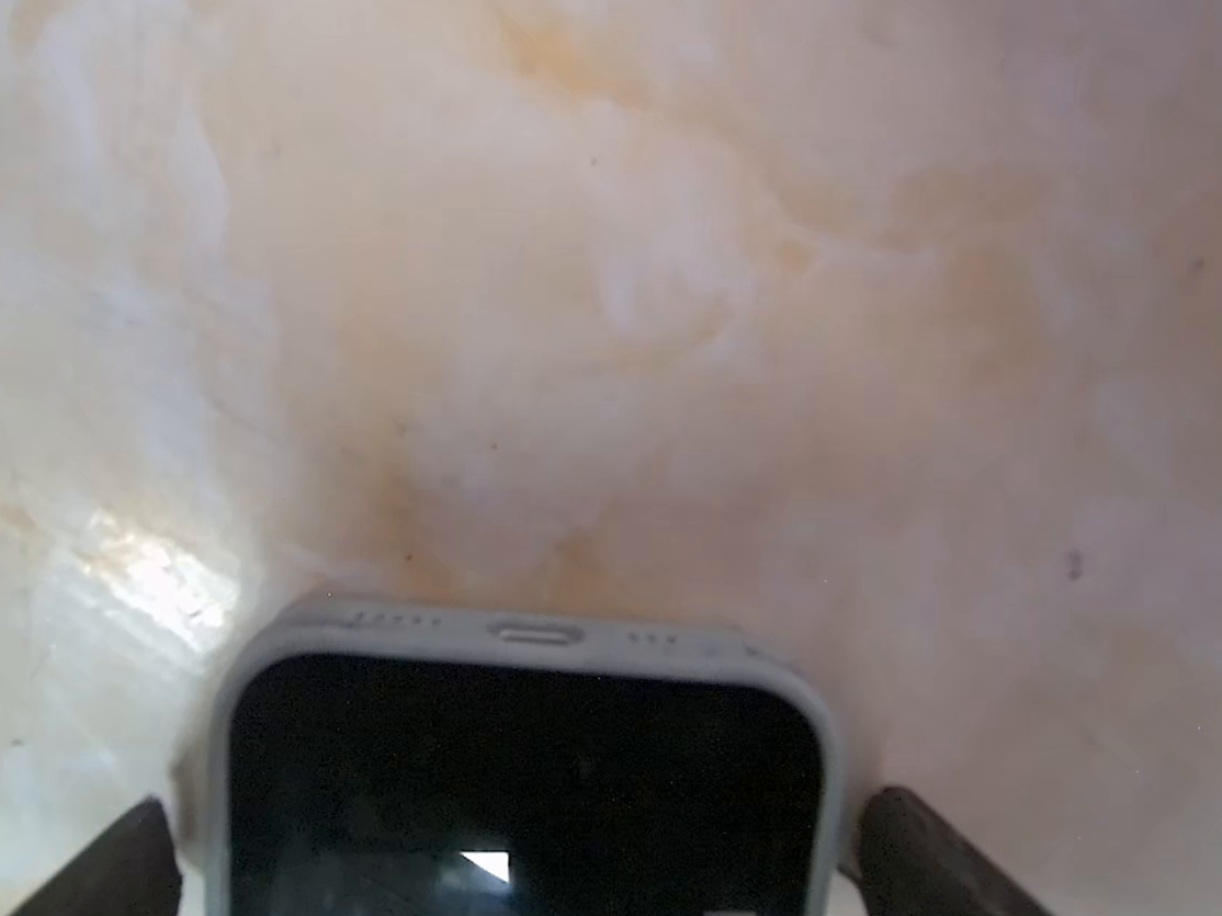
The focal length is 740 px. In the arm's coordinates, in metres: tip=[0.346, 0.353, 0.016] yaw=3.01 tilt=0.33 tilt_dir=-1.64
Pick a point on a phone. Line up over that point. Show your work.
Phone: at (522, 881)
Going straight down, the gripper lands at: (526, 841)
Gap right in the picture ≈ 0.000 m
Gap up in the picture ≈ -0.001 m
Picture right, in the arm's axes = (cos(yaw), sin(yaw)) = (cos(3.01), sin(3.01)) = (-0.991, 0.131)
Picture up, in the arm's axes = (-sin(yaw), cos(yaw)) = (-0.131, -0.991)
Move = gap right · picture right + gap up · picture up = 0.000 · (-0.991, 0.131) + (-0.001) · (-0.131, -0.991) = (0.000, 0.001) m
Target = tip + move = (0.346, 0.353) + (0.000, 0.001) = (0.346, 0.354) m
Length of the move = √(0.000² + 0.001²) = 0.001 m
Lined up before the move (within 0.02 m)? 0.001 < 0.02, so yes
